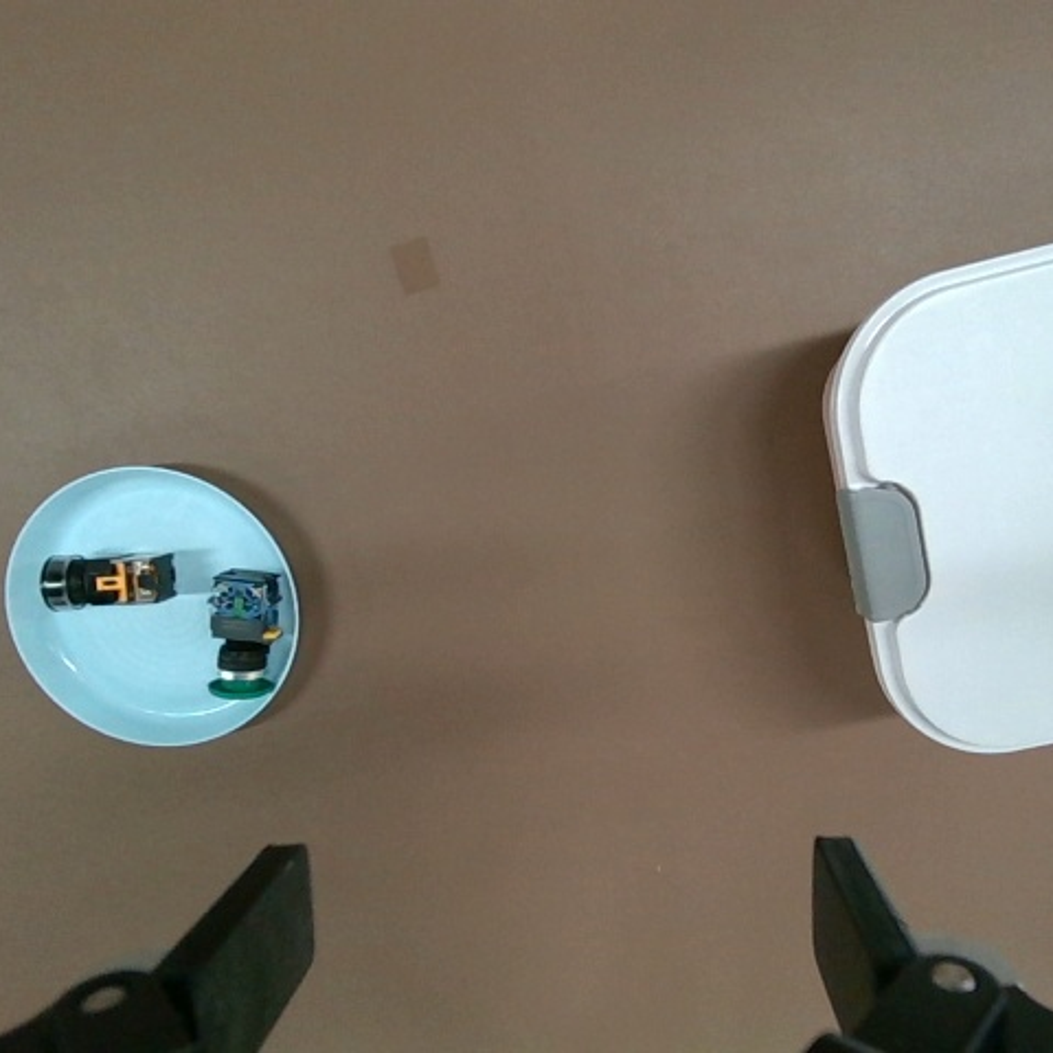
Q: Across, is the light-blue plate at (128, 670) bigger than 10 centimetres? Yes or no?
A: Yes.
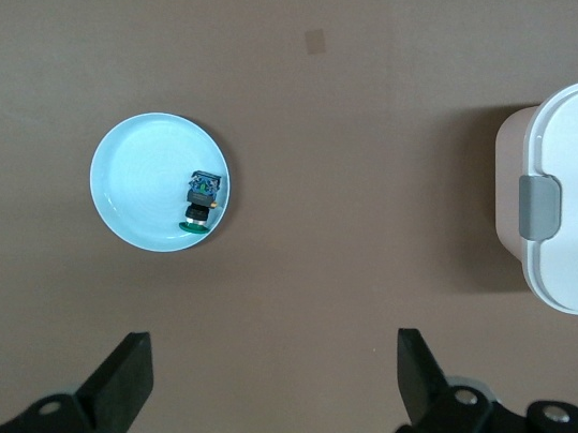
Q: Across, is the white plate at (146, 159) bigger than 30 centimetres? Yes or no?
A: No.
